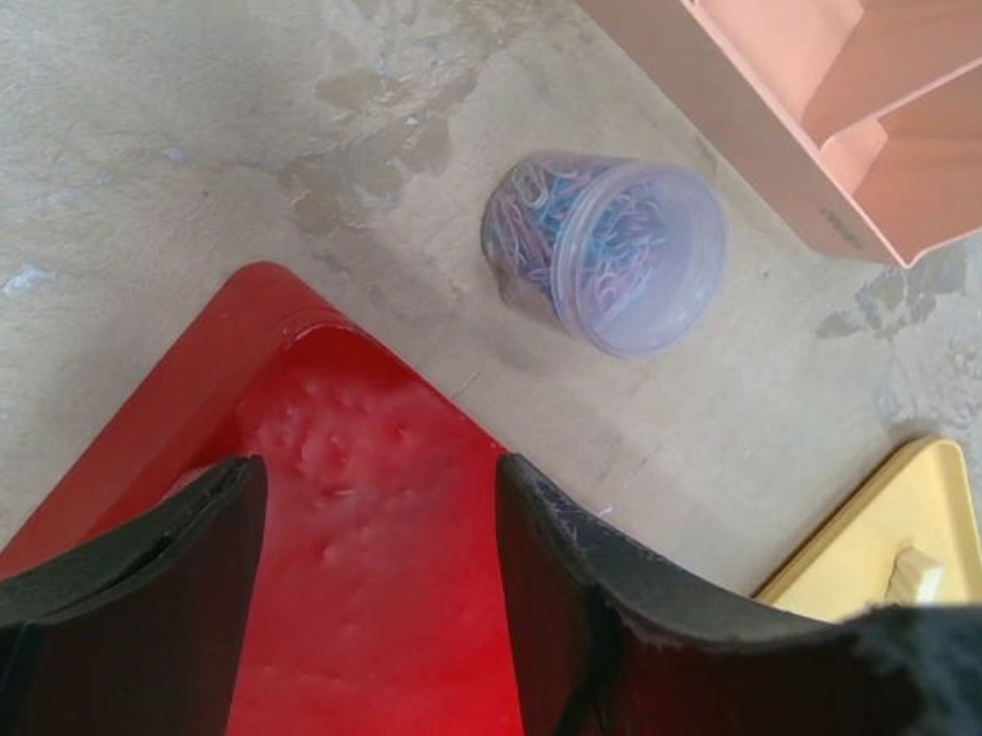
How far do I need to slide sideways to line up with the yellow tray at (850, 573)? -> 26.8 cm to the right
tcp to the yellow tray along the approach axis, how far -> approximately 10.1 cm
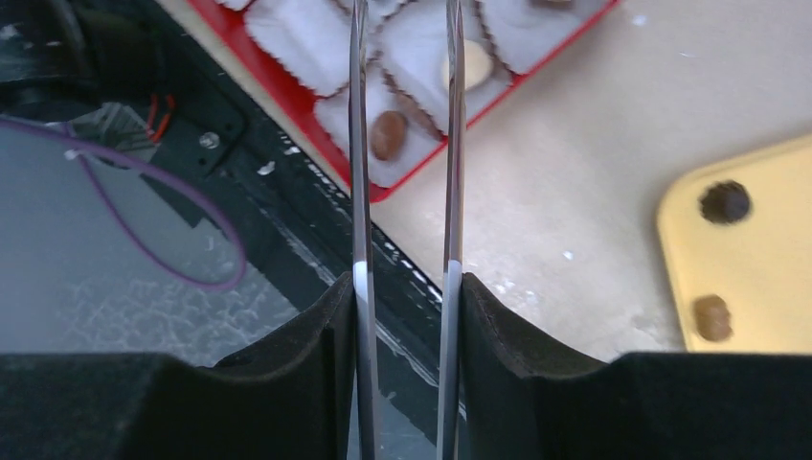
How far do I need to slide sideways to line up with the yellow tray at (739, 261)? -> 23.4 cm to the right
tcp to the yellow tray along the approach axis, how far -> approximately 8.8 cm
